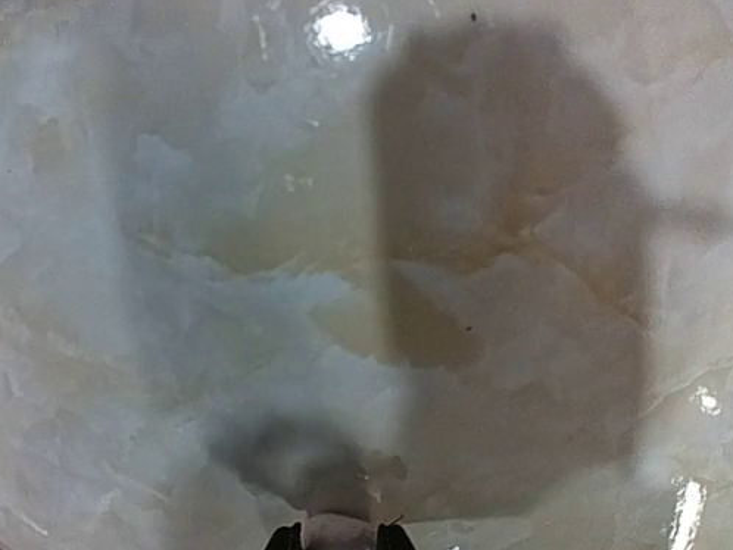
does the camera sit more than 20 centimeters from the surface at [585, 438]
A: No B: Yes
A
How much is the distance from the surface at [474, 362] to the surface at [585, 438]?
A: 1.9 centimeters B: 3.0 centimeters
B
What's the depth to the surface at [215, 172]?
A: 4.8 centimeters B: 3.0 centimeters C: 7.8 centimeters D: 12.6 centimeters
C
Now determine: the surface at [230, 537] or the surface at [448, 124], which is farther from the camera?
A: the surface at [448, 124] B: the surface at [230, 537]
B
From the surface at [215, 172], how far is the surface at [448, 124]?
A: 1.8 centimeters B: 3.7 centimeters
B
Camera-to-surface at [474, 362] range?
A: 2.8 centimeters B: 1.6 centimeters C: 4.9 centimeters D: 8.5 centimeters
D
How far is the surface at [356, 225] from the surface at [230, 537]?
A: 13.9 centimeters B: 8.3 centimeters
B
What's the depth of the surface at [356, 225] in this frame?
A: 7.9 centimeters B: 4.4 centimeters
A
